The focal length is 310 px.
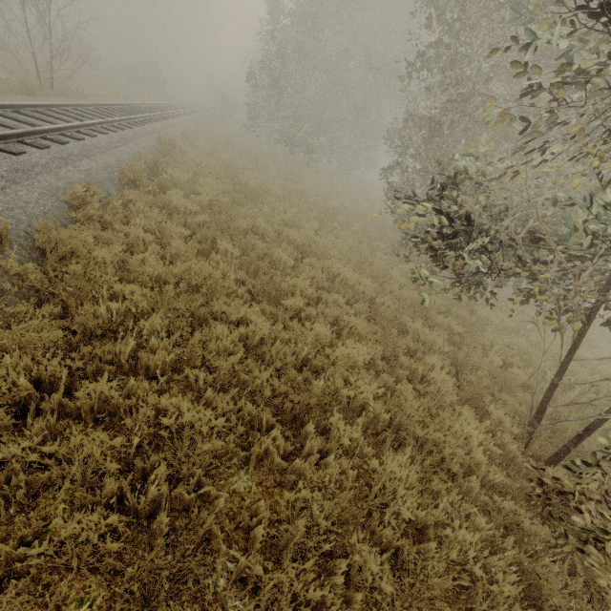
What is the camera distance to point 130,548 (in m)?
2.37

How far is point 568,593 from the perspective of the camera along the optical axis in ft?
10.3

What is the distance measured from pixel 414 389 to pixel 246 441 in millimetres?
3253

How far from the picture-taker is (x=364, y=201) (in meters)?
20.8

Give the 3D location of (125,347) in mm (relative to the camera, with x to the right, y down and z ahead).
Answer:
(-2132, 492, 3619)

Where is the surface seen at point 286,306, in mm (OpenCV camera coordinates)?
(-350, 27, 5746)

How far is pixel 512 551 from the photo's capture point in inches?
117

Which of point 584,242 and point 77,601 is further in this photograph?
point 584,242

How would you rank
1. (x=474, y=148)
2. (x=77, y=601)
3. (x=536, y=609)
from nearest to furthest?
(x=77, y=601)
(x=536, y=609)
(x=474, y=148)

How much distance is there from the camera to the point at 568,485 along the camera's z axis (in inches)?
150

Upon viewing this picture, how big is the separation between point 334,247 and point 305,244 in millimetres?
1519

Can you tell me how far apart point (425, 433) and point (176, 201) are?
24.1 feet

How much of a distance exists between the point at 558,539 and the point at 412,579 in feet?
7.61

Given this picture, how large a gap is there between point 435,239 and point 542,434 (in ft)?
11.3

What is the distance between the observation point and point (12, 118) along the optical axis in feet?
26.7

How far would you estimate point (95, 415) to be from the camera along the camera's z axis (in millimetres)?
3094

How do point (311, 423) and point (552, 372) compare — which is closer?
point (311, 423)

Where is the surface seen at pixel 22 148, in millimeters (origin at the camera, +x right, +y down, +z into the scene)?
(-6204, -3442, 6695)

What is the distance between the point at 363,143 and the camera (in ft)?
84.1

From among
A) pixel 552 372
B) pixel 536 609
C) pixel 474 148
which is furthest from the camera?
pixel 552 372

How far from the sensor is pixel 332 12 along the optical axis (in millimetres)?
19391

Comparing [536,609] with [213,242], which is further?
[213,242]

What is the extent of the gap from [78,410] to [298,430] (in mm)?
2375
